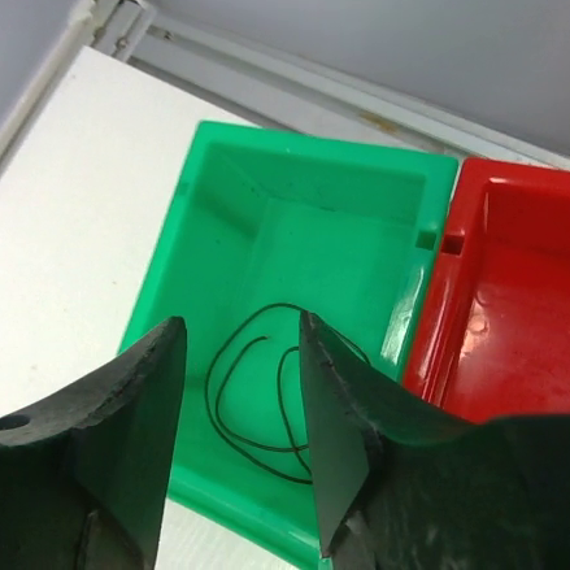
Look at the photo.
How far are the fingers' ends from the green plastic bin at [327, 226]? Use cm. Just the number.
=> 14.9
